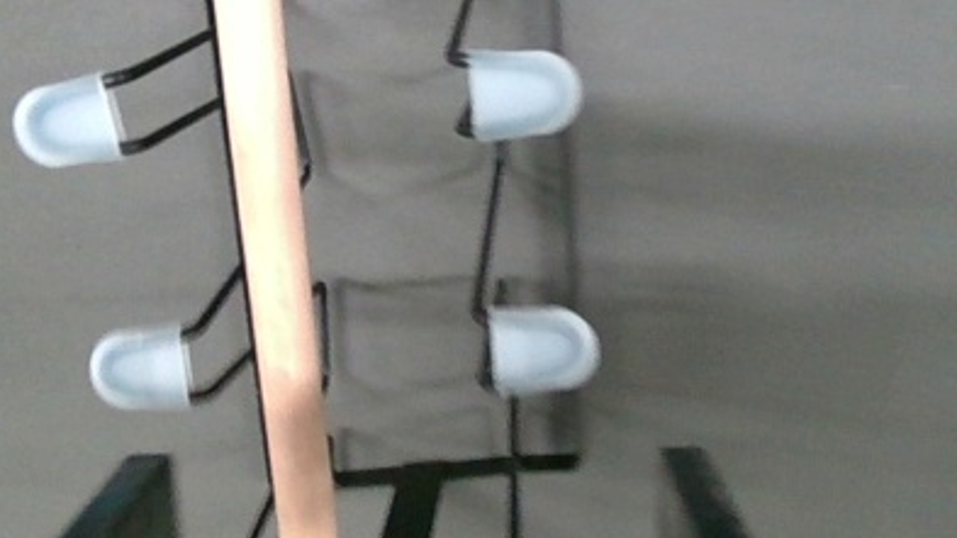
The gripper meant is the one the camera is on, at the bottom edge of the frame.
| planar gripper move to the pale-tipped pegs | 1 in to the right and 3 in up |
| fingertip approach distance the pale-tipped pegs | 2 in |
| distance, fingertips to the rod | 2 in |
